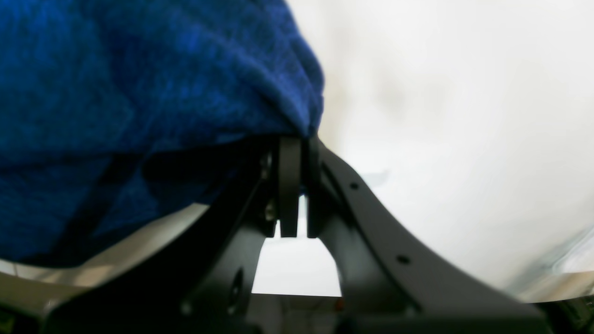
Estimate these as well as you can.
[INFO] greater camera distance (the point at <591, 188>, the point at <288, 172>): The point at <591, 188>.
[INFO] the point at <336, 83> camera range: 11.3 cm.
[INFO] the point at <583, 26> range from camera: 12.1 cm.
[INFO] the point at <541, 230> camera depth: 26.3 cm.
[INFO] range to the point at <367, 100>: 12.1 cm.
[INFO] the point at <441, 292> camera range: 4.9 cm.
